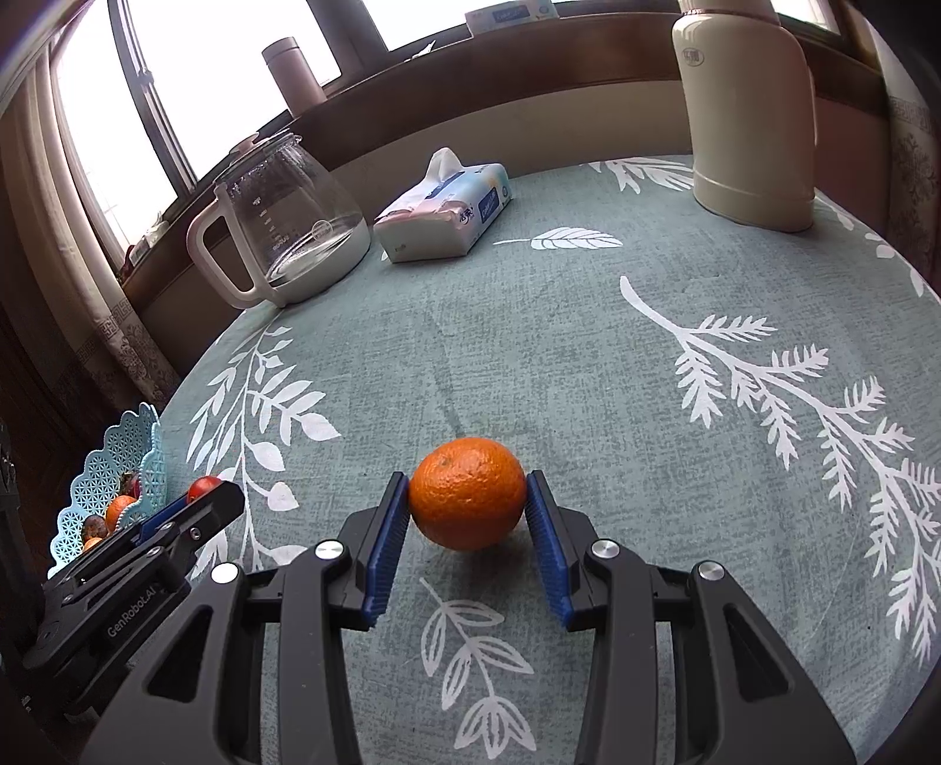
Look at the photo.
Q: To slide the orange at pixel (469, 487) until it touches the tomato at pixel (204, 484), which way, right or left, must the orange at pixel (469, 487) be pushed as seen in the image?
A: left
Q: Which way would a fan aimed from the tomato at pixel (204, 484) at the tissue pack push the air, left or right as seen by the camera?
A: right
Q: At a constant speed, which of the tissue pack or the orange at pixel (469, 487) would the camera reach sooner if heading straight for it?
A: the orange
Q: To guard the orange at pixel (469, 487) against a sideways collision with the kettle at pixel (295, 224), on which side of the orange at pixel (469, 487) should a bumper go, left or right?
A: left
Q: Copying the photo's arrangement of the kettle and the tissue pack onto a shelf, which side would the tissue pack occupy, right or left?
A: right
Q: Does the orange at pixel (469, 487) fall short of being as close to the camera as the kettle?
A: no
